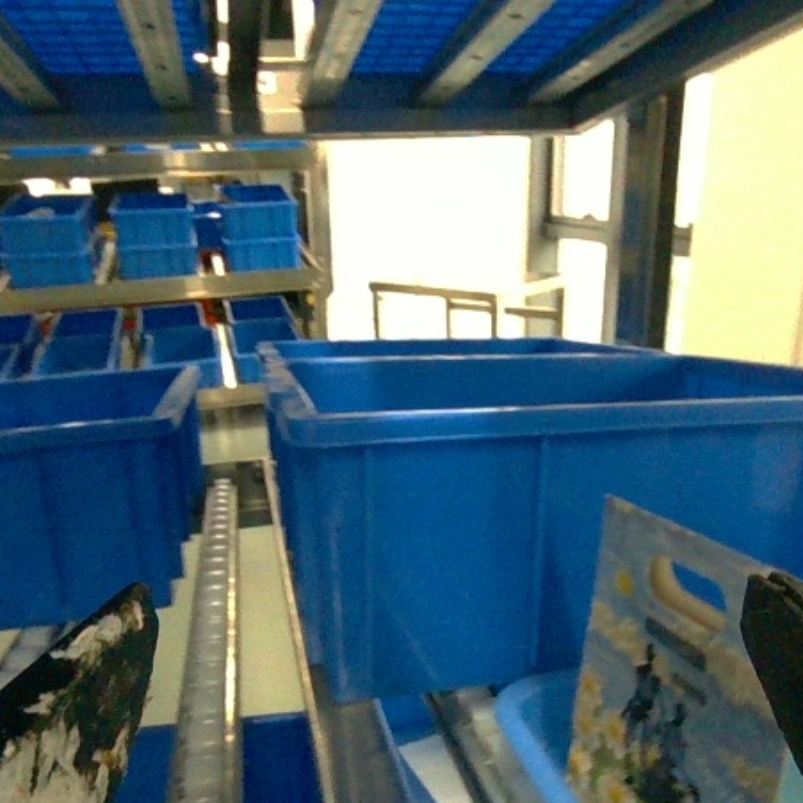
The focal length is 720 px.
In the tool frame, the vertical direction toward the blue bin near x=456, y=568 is down.
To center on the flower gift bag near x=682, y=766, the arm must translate right.
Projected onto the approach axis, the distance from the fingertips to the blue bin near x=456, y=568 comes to 241 mm.
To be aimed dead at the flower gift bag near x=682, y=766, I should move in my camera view down.
